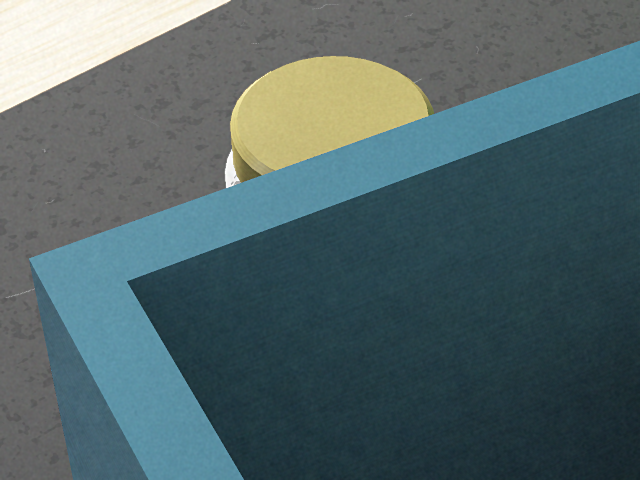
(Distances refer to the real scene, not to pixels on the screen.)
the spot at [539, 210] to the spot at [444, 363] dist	4.2 centimetres.
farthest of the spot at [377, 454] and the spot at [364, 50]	The spot at [364, 50].
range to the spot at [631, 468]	44.0 centimetres.
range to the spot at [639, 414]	42.4 centimetres.
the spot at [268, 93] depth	47.6 centimetres.
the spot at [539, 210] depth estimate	35.1 centimetres.
